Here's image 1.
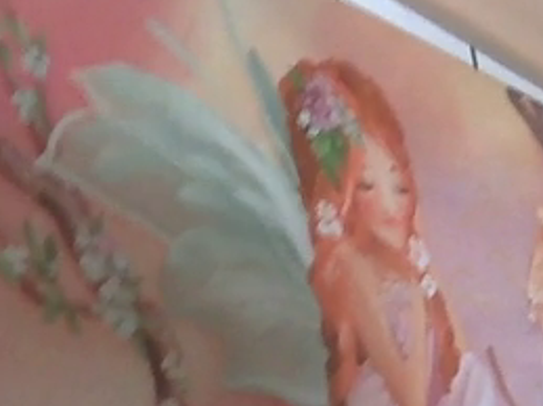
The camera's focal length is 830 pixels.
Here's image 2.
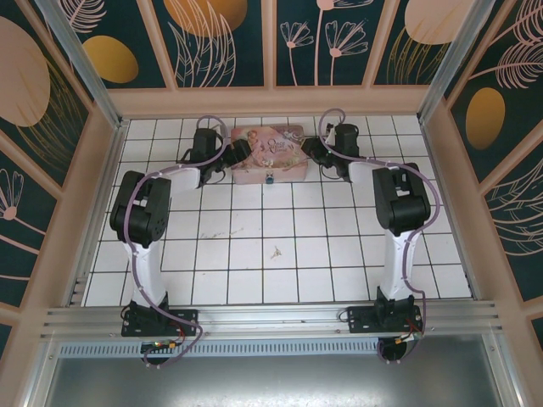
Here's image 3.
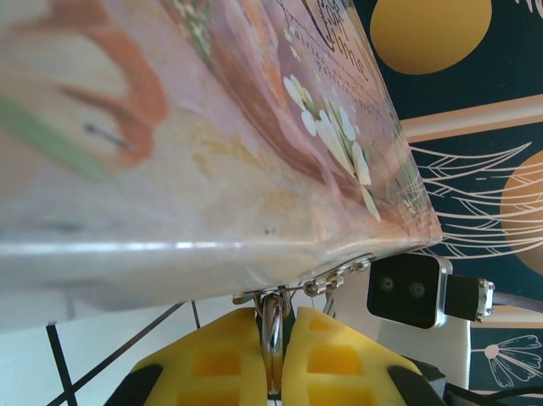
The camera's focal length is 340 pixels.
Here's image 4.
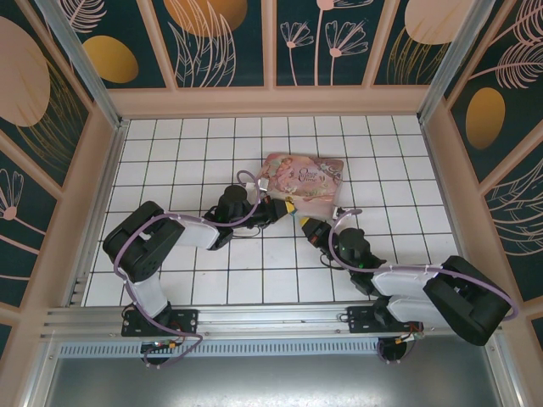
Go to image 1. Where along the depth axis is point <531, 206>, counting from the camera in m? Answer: 0.175 meters
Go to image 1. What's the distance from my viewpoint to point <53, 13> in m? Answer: 0.101 meters
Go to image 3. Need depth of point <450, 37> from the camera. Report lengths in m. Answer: 0.538 meters
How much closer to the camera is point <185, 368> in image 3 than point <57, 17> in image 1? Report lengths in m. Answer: 0.039 meters
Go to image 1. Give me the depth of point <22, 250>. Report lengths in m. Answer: 0.084 meters
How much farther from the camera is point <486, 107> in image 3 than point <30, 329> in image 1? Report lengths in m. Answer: 0.459 meters
